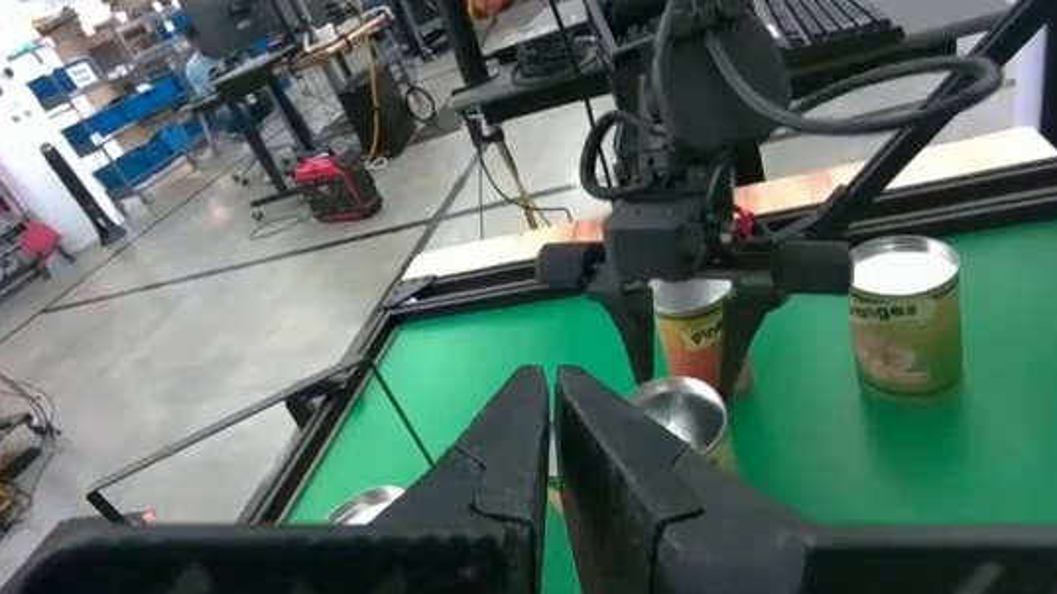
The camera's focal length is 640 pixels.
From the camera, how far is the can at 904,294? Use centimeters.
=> Approximately 40.3 centimeters.
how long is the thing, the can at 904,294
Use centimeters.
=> Approximately 10.9 centimeters.
